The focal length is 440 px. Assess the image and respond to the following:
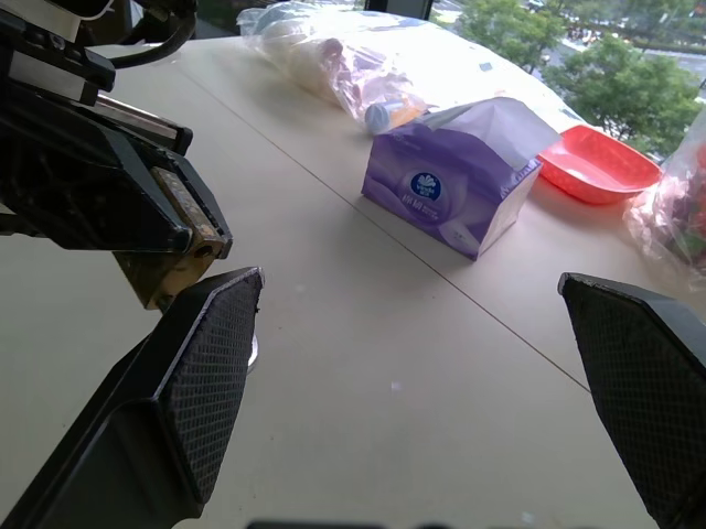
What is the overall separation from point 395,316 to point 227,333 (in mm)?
230

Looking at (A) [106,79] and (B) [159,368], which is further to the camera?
(A) [106,79]

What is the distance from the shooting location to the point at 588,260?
39.2cm

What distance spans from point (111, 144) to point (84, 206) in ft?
0.054

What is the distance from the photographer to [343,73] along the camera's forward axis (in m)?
0.476

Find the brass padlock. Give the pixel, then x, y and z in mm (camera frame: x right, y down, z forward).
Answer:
[166, 276], at (-46, 3, 109)

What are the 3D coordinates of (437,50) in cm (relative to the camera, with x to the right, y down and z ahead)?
(10.5, -25.1, 50.8)

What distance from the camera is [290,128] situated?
0.488 metres

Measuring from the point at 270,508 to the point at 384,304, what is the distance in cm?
15.3

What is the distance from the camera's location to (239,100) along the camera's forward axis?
1.705 feet

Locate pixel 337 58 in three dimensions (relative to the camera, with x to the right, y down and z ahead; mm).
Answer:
(-12, -232, 490)

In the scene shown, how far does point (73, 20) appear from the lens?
5.34 inches

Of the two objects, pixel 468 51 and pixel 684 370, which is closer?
pixel 684 370

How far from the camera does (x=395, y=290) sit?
1.057 feet

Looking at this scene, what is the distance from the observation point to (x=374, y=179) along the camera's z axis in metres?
0.382

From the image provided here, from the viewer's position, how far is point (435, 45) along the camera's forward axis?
515 millimetres

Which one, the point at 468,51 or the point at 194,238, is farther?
the point at 468,51

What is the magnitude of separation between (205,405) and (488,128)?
31.6 cm
